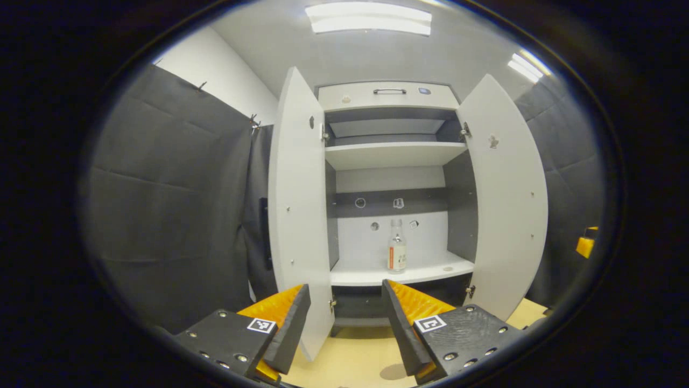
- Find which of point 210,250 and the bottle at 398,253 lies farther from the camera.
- Point 210,250
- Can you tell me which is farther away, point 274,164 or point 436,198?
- Point 436,198
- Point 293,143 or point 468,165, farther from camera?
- Point 468,165
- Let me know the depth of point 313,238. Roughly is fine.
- Roughly 18 cm
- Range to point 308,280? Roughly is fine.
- Roughly 15 cm
